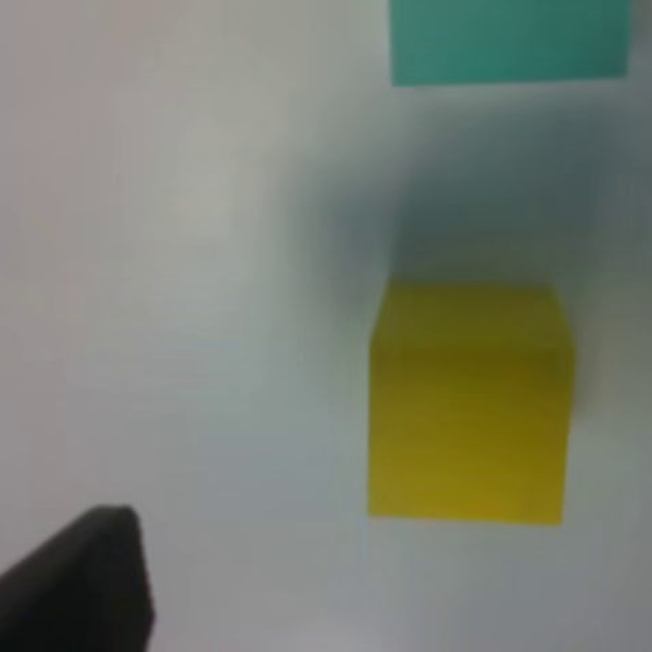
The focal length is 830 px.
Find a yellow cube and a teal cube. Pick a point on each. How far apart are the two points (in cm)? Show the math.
Yellow cube: pixel (470, 401), depth ≈ 16.2 cm
Teal cube: pixel (510, 38), depth ≈ 14.1 cm
Difference across the image ≈ 6.4 cm
Depth difference = 16.2 - 14.1 = 2.1 cm
Straight-line distance = sqrt(difference across the image^2 + depth difference^2) = sqrt(6.4^2 + 2.1^2) = 6.7 cm
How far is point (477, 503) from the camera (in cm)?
17.0
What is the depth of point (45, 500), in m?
0.22
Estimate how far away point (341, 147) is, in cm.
18.7
